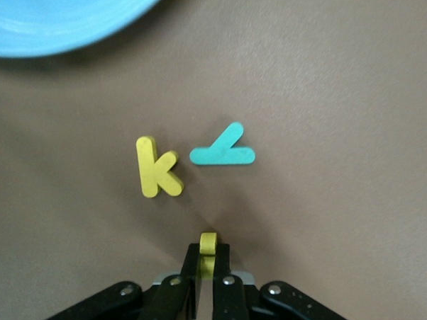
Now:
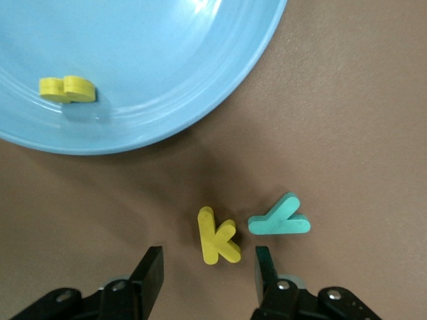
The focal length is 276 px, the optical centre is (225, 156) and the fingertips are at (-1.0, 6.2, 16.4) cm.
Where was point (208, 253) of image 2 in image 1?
[147, 184]
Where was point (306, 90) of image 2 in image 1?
[252, 12]
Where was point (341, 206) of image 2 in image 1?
[288, 136]
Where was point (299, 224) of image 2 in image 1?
[243, 153]
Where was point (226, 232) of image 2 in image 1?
[166, 161]
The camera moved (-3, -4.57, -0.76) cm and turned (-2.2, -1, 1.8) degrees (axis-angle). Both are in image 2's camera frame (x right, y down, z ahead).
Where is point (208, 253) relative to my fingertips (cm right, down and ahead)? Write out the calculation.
Match in image 1: (147, 184)
Lens distortion: small
Corrected for the turn = (147, 184) rotated by (2.2, 1, -1.8) degrees = (153, 176)
Disparity in y = 176 - 253 = -77 px
Pixels from centre = 176 - 156 = 20 px
Depth = (focal length * move down - pixels from centre * move ahead) / disparity = (276 * (-4.57) - 20 * (-0.76)) / (-77) = (-1261.32 - (-15.2)) / (-77) = -1246.12 / (-77) = 16.2 cm
Right of the camera = (x - centre x) * depth / focal length = (208 - 225) * 16.2 / 276 = -1.0 cm
Down from the camera = (y - centre y) * depth / focal length = (253 - 156) * 16.2 / 276 = 5.7 cm
Offset = (right, down, depth) - fingertips = (-1.0, 5.7, 16.2) - (-1.0, 6.2, 16.4) = (0.0, -0.5, -0.2) cm
If I closed now, would that point be between the fingertips? yes
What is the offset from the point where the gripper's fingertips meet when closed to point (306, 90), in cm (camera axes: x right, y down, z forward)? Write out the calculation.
Match in image 1: (252, 12)
Lens distortion: small
Corrected for the turn = (252, 12) rotated by (2.2, 1, -1.8) degrees = (253, -3)
Disparity in y = -3 - 90 = -93 px
Pixels from centre = -3 - 156 = -159 px
Depth = (focal length * move down - pixels from centre * move ahead) / disparity = (276 * (-4.57) - (-159) * (-0.76)) / (-93) = (-1261.32 - 120.84) / (-93) = -1382.16 / (-93) = 14.9 cm
Right of the camera = (x - centre x) * depth / focal length = (306 - 225) * 14.9 / 276 = 4.4 cm
Down from the camera = (y - centre y) * depth / focal length = (90 - 156) * 14.9 / 276 = -3.6 cm
Offset = (right, down, depth) - fingertips = (4.4, -3.6, 14.9) - (-1.0, 6.2, 16.4) = (5.4, -9.8, -1.5) cm
If I closed now, would that point be between the fingertips? no
